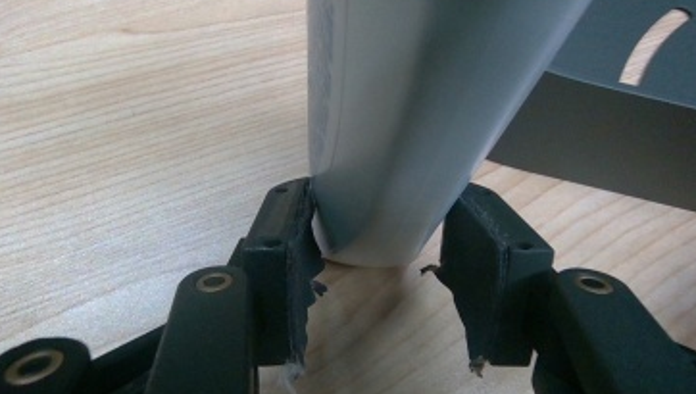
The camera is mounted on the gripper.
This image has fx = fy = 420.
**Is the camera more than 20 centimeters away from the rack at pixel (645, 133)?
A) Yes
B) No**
B)

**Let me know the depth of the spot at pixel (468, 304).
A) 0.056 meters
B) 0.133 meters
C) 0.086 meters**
C)

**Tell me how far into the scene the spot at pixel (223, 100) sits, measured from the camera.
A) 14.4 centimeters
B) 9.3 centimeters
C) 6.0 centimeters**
A)

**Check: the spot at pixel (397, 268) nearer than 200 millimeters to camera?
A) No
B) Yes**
B)

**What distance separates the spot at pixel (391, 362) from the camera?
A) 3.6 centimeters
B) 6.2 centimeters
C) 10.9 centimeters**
C)

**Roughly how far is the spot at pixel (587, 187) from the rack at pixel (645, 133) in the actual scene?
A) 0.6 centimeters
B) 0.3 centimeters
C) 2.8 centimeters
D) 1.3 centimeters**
C)

